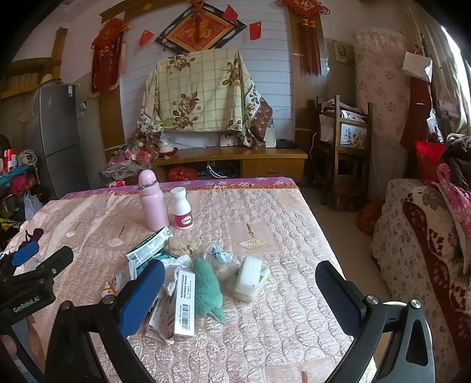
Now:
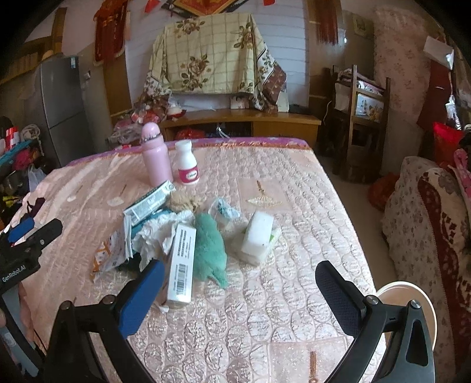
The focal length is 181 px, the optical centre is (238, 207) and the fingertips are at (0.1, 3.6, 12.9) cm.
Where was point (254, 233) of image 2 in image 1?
[245, 275]
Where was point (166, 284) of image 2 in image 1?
[172, 321]
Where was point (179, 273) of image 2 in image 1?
[183, 311]
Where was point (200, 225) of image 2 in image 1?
[198, 270]
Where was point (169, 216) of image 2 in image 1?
[169, 261]
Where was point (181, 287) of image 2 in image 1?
[185, 323]
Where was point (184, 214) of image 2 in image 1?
[182, 259]
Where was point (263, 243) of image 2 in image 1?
[253, 284]
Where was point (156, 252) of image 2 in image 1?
[160, 294]
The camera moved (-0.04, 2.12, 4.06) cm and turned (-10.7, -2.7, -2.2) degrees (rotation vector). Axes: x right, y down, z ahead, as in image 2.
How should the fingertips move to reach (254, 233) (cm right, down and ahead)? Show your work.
Match in image 1: (245, 275)
Lens distortion: small
Without the rotation = (245, 275) rotated by (10.7, 2.7, 2.2) degrees = (251, 239)
Disparity in y = 239 − 233 = 6 px, too small to triangulate
Estimated depth ≈ 23.4 cm
Right of the camera = (x − centre x) × depth ÷ focal length = (254 − 238) × 23.4 ÷ 181 = 2.1 cm
Down from the camera = (y − centre y) × depth ÷ focal length = (233 − 207) × 23.4 ÷ 181 = 3.4 cm
Offset = (right, down, depth) − fingertips = (2.1, 3.4, 23.4) − (0.1, 3.6, 12.9) = (2.0, -0.2, 10.5) cm
Between the fingers? no
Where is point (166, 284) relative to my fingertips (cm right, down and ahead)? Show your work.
Match in image 1: (172, 321)
Lens distortion: too large to triangulate
Estimated depth ≈ 18.2 cm
Right of the camera ≈ -8.2 cm
Down from the camera ≈ 8.8 cm
Offset = (right, down, depth) − fingertips = (-8.2, 8.8, 18.2) − (0.1, 3.6, 12.9) = (-8.3, 5.2, 5.3) cm
Between the fingers? no
